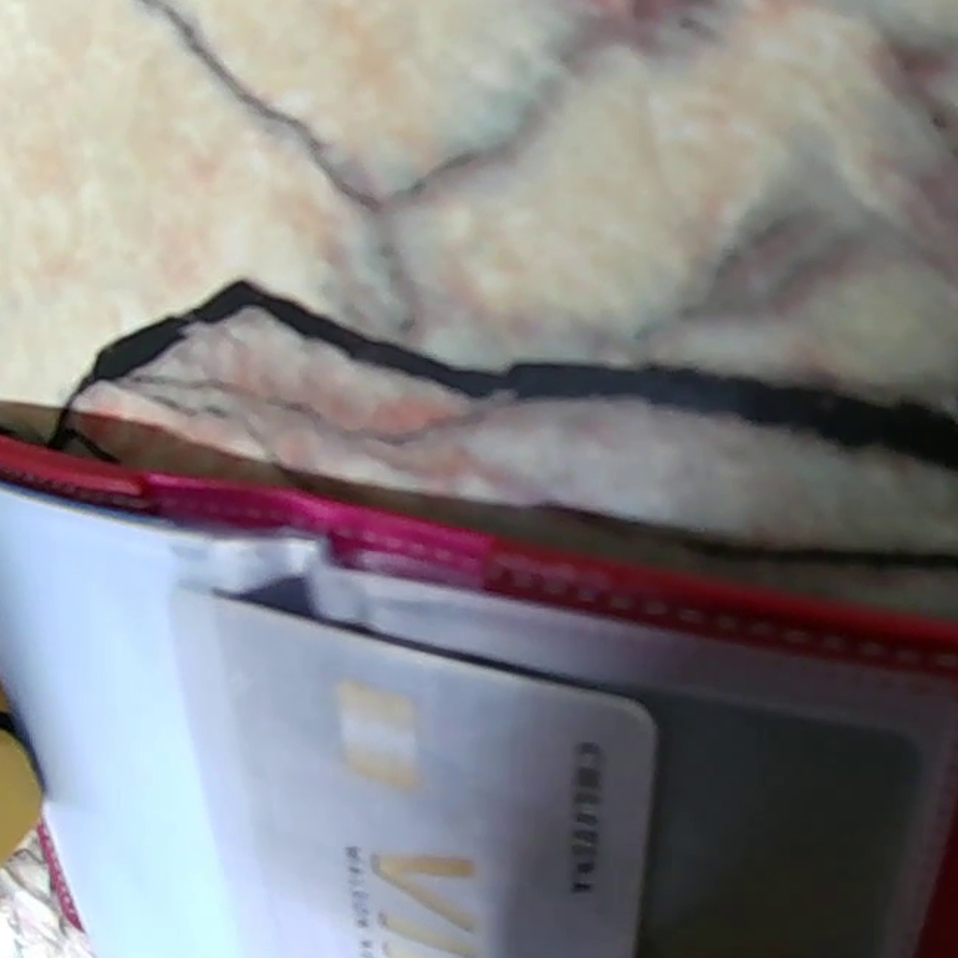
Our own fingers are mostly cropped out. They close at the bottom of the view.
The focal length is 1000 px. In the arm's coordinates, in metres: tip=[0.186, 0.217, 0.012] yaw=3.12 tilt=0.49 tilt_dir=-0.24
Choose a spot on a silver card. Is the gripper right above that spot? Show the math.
Silver card: at (450, 793)
Spot straight below the gripper: (561, 947)
Error right in the picture: about -0.012 m
Error up in the picture: about 0.016 m
Picture right, in the arm's axes = (cos(yaw), sin(yaw)) = (cos(3.12), sin(3.12)) = (-1.000, 0.022)
Picture up, in the arm's axes = (-sin(yaw), cos(yaw)) = (-0.022, -1.000)
Move = error right * picture right + error up * picture up = -0.012 * (-1.000, 0.022) + 0.016 * (-0.022, -1.000) = (0.012, -0.016) m
Target = tip + move = (0.186, 0.217) + (0.012, -0.016) = (0.198, 0.201) m
Length of the move = sqrt(0.012^2 + (-0.016)^2) = 0.02000 m
Lined up (within 0.02 m)? 0.02000 >= 0.02, so no
